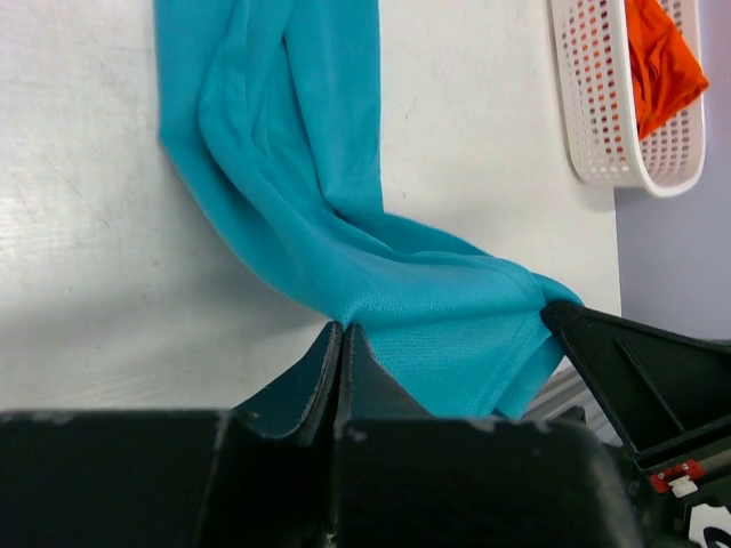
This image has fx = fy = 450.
the spot at pixel (x=400, y=75)–the spot at pixel (x=504, y=295) distance (inches): 10
closest between the spot at pixel (x=400, y=75) and the spot at pixel (x=504, y=295): spot at pixel (x=504, y=295)
sensor-to-spot at pixel (x=463, y=162) distance (inches): 17
